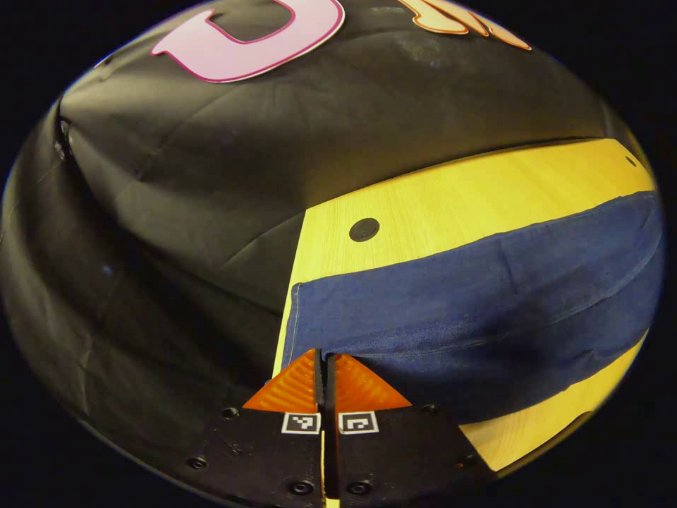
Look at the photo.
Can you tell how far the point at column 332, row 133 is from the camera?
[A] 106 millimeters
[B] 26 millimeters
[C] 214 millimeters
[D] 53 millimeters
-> [C]
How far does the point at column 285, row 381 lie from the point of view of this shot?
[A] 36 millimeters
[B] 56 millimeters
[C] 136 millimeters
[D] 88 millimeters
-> [D]
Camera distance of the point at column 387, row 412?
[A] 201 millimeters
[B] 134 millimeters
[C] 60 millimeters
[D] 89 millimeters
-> [C]
